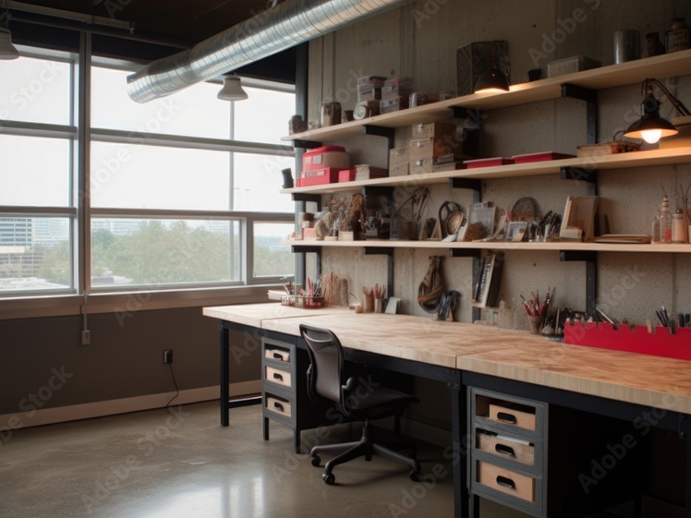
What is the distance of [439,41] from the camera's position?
4.37 meters

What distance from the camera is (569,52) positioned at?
357 centimetres

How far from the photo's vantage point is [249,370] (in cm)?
627

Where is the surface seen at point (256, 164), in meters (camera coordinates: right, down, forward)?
(-0.86, -0.91, 6.59)

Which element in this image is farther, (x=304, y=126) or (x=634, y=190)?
(x=304, y=126)

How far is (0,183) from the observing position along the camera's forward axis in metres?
5.25

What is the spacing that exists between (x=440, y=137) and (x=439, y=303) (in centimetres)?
106

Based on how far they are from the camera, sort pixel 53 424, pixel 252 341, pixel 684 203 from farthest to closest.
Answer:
pixel 252 341, pixel 53 424, pixel 684 203

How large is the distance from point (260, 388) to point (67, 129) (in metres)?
2.75

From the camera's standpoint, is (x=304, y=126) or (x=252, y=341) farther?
(x=252, y=341)

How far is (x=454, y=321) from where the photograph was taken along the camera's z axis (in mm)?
4213

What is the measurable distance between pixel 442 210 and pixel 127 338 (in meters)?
2.91

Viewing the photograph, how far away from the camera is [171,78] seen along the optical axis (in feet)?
17.6

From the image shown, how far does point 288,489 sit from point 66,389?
2487 mm

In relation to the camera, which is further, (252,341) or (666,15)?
(252,341)

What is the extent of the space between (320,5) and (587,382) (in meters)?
2.53

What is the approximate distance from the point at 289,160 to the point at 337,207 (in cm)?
193

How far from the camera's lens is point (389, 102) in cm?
444

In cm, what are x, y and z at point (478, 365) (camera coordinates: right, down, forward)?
(58, 46, 291)

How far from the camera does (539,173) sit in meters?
3.63

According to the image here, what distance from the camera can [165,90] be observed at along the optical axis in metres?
5.53

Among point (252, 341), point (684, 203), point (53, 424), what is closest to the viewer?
point (684, 203)

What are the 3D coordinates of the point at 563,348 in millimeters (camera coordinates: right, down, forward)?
(1022, 419, 3131)
